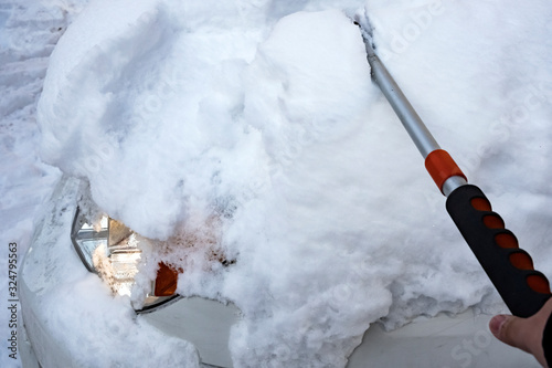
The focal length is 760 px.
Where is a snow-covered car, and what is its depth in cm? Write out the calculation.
Pixel: (187, 317)
Opposite edges: (23, 282), (535, 366)
Span in pixels = sqrt((535 - 23)^2 + (366 - 282)^2) = 519 px
Physical span ≈ 121.8 cm
Depth = focal length * physical span / span in pixels = 760 * 121.8 / 519 = 178.4 cm
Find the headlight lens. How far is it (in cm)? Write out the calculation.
Pixel: (119, 259)
Opposite edges: (73, 221), (171, 301)
Span in pixels = sqrt((171 - 73)^2 + (301 - 221)^2) = 127 px
Physical span ≈ 31.1 cm
Depth = focal length * physical span / span in pixels = 760 * 31.1 / 127 = 186.1 cm
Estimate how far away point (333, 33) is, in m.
1.760
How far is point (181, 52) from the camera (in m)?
1.994
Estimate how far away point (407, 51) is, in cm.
170.7
